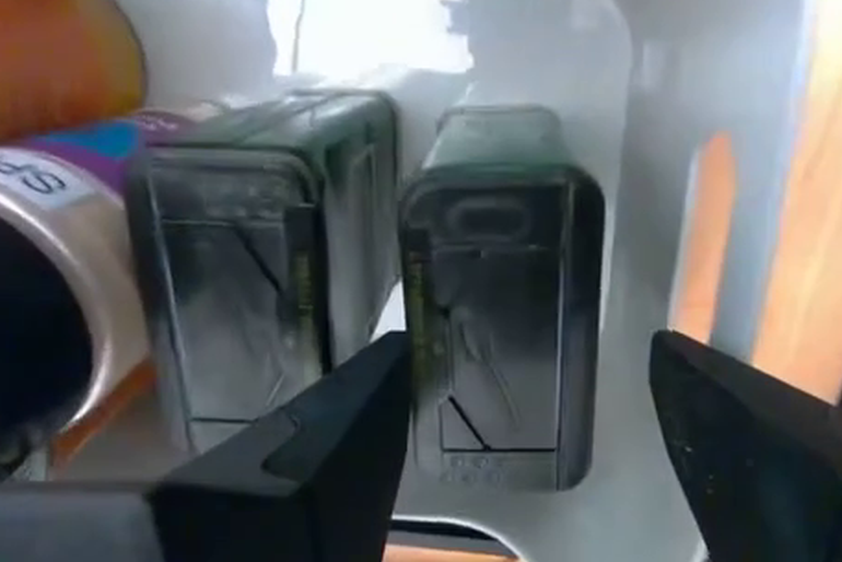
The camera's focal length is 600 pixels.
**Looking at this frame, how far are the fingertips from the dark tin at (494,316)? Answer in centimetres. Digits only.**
2.1

